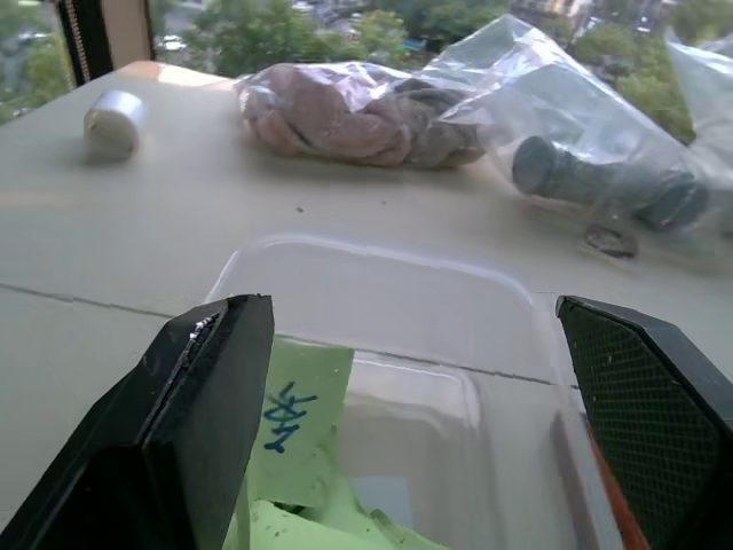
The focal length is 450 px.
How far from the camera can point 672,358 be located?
2.61 inches

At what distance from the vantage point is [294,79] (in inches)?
14.71

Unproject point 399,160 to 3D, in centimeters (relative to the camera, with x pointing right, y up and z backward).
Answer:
(2.6, 10.2, -38.1)

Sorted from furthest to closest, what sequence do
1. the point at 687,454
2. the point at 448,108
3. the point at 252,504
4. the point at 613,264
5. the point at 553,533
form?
the point at 448,108 → the point at 613,264 → the point at 553,533 → the point at 252,504 → the point at 687,454

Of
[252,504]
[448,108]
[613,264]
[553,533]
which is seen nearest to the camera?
[252,504]

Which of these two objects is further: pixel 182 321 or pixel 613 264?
pixel 613 264

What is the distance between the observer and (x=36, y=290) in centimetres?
22.9

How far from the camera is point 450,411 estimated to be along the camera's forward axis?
20.5 centimetres

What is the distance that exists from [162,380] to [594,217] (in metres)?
0.383

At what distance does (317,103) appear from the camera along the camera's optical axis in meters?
0.360

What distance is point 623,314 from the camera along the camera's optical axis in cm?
8.0

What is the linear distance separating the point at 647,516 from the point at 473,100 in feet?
1.182

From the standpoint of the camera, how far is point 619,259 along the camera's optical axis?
13.44 inches

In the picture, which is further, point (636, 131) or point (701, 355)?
point (636, 131)

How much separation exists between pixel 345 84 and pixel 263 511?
0.328 m

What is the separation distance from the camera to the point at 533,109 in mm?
363

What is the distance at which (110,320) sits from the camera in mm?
222

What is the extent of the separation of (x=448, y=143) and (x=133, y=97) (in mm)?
259

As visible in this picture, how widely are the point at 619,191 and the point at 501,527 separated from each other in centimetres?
28.8

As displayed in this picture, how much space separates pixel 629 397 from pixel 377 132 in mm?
321

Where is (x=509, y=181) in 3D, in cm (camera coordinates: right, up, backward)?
(12.3, 8.7, -39.2)

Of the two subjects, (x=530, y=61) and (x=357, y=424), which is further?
(x=530, y=61)

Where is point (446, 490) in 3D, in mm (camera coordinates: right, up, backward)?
(30, -81, -174)
